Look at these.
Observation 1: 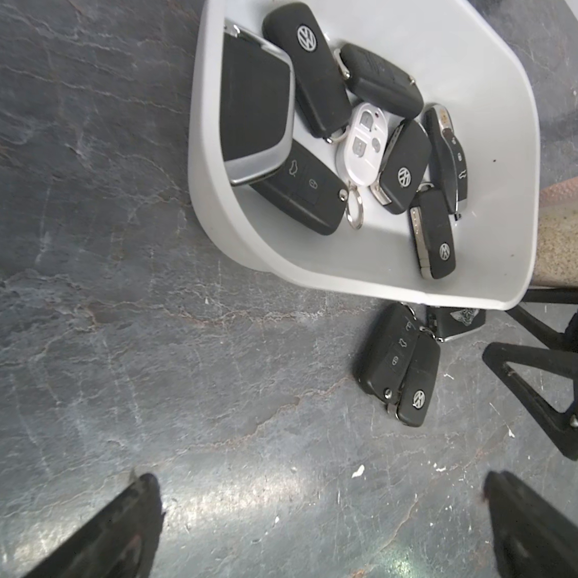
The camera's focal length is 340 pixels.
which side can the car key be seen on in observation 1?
right
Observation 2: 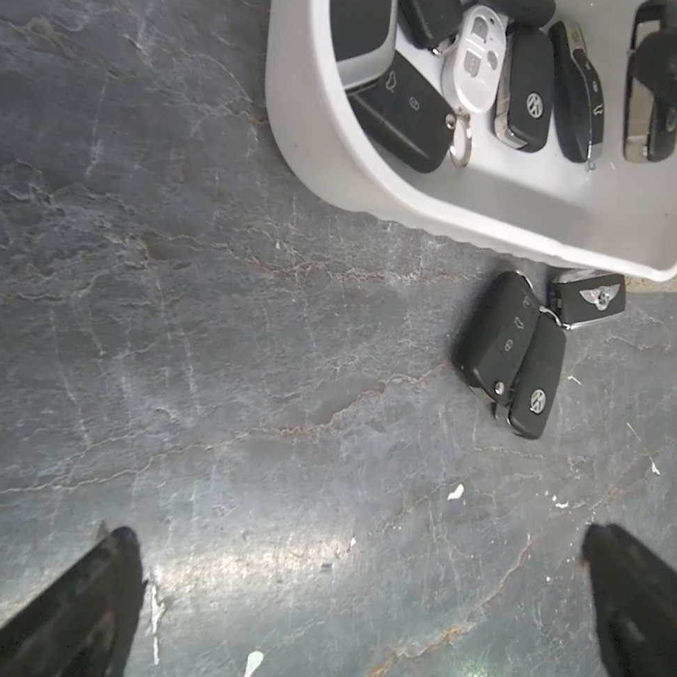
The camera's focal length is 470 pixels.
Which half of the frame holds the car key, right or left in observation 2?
right
